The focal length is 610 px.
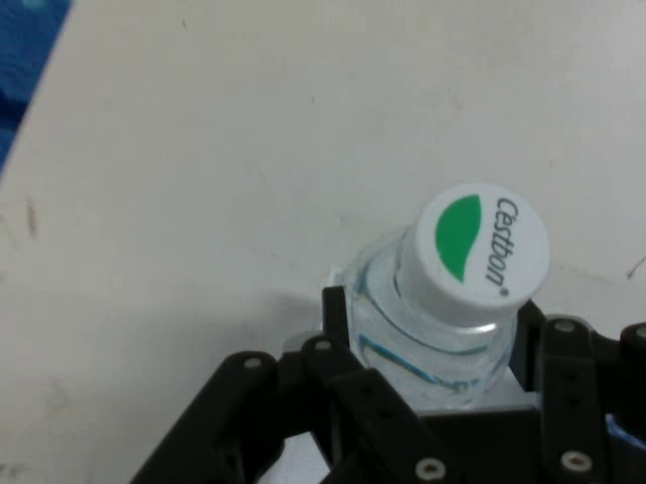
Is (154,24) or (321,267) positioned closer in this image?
(321,267)

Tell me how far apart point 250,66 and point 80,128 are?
5.75 inches

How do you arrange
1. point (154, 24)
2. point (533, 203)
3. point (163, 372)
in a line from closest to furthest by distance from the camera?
point (163, 372)
point (533, 203)
point (154, 24)

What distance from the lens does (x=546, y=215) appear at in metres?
0.45

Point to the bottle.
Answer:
(433, 343)

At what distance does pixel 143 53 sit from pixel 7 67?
156 millimetres

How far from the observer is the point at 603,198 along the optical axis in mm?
461

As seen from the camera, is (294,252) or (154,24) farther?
(154,24)

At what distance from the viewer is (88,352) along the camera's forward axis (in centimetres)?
40.2

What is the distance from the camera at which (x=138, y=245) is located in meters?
0.44

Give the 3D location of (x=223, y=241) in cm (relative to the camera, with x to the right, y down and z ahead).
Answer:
(-7.2, 0.0, 44.0)

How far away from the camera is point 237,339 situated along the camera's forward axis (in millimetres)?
408

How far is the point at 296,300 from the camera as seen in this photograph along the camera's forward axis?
16.57 inches

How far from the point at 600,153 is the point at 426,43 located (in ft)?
0.56

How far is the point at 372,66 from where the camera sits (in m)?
0.52

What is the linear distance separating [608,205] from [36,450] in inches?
16.68

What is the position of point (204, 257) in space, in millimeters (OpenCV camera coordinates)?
(-85, 12, 434)

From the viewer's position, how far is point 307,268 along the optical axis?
43.2 centimetres
